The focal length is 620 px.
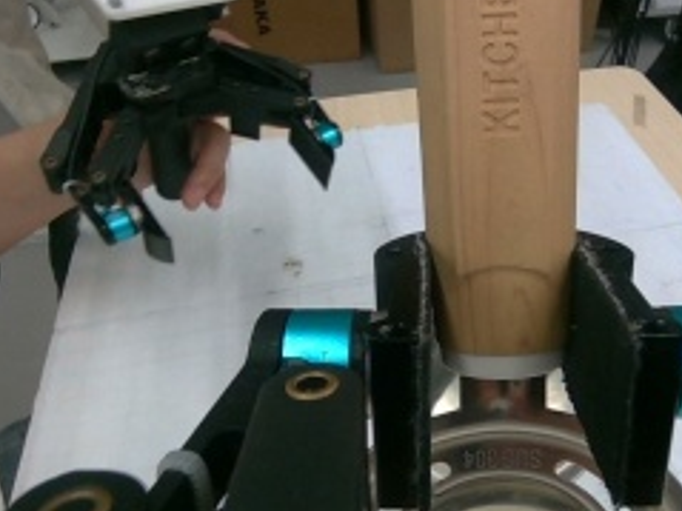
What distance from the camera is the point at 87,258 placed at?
20.30 inches

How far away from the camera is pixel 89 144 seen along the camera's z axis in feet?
1.097

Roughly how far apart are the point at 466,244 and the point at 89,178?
0.269 metres

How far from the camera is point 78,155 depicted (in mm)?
322

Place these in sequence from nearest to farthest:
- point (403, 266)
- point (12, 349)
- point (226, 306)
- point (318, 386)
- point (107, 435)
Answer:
point (318, 386), point (403, 266), point (107, 435), point (226, 306), point (12, 349)

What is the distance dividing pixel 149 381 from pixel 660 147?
0.500m

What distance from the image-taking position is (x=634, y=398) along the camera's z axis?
0.066 meters

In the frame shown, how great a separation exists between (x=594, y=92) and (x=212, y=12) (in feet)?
1.558

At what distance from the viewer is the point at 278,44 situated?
6.489ft

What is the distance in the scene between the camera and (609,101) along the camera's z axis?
63.9cm

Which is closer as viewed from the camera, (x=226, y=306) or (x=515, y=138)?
(x=515, y=138)

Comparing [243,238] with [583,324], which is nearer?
[583,324]

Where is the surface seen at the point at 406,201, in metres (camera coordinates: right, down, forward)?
(0.057, -0.046, 0.528)

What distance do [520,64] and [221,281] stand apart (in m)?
0.419

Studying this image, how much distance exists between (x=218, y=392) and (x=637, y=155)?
41.8 centimetres

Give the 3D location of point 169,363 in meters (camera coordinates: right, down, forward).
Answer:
(-0.111, 0.072, 0.432)

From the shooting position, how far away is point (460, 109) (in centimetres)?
8.4

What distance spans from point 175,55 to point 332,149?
0.307 feet

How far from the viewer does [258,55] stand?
0.360m

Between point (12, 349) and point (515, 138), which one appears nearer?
point (515, 138)

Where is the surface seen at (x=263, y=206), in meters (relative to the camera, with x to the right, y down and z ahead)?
(-0.063, -0.041, 0.541)

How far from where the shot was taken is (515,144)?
0.274 feet

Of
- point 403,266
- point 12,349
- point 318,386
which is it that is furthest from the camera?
point 12,349
